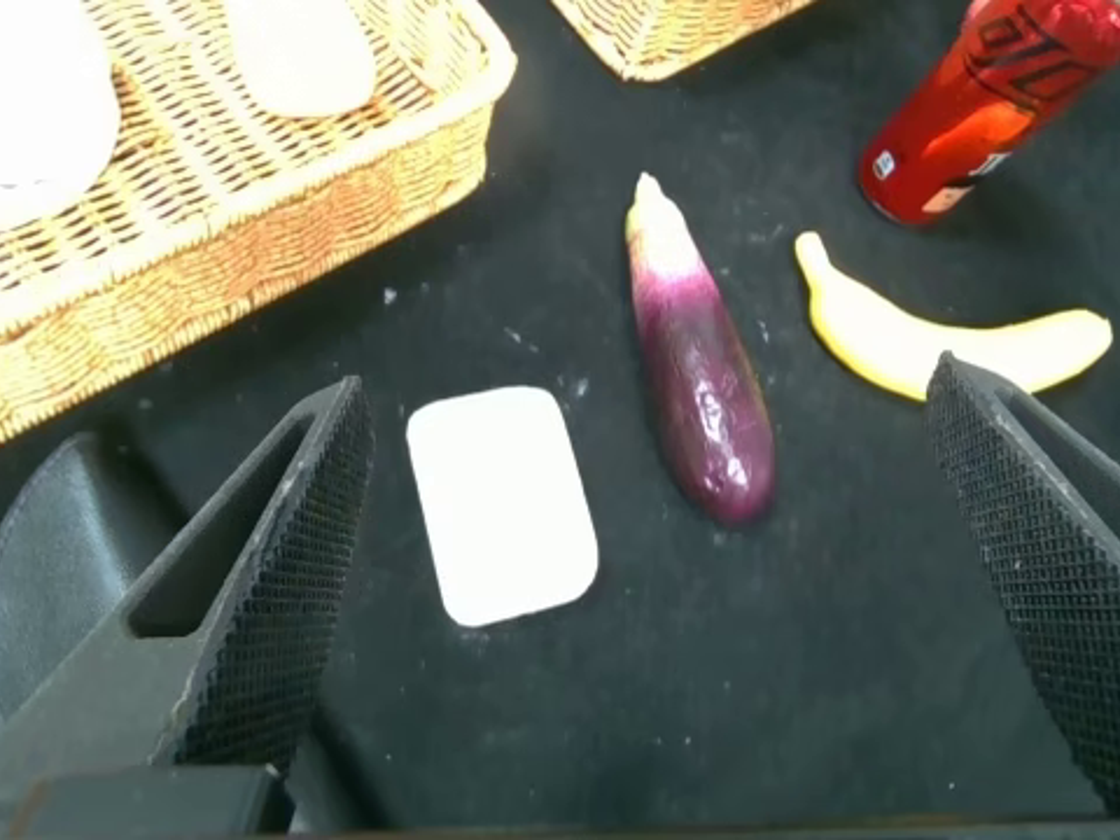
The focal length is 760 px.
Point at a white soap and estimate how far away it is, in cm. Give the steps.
Location: (502, 505)
Edge pixels: (475, 393), (530, 613)
Apparent size = √((530 − 475)² + (613 − 393)²) = 227 px
Physical size ≈ 8.6 cm
Distance = focal length × physical size / apparent size = 760 × 8.6 / 227 = 28.8 cm
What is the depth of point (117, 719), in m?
0.07
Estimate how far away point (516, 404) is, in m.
0.30
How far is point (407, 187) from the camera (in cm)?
30.5
